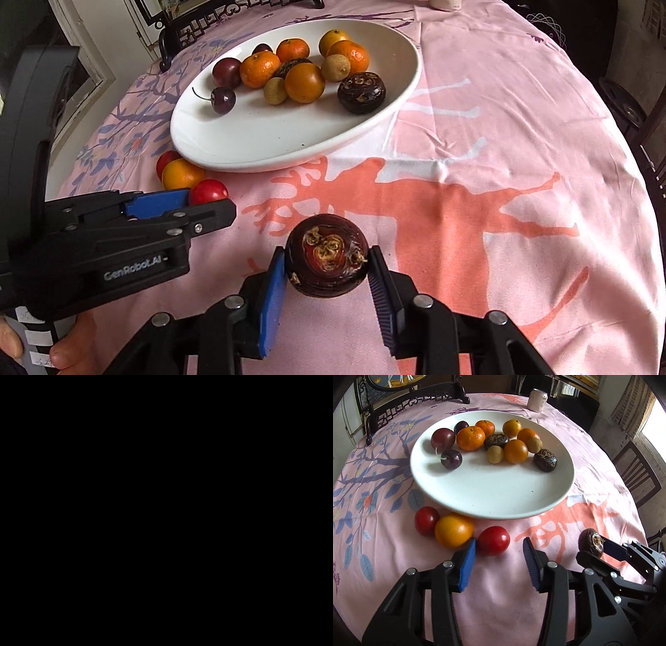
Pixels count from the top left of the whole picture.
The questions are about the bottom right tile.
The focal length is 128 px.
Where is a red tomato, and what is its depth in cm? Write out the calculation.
Pixel: (493, 541)
Edge pixels: (478, 541), (510, 541)
Span in the image = 510 - 478 = 32 px
Real span ≈ 3.1 cm
Distance = focal length × real span / span in the image = 128 × 3.1 / 32 = 12.4 cm
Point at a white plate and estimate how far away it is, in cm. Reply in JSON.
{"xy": [491, 496], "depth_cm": 15.5}
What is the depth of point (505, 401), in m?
0.37
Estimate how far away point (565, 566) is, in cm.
13.1
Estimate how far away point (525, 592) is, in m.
0.11
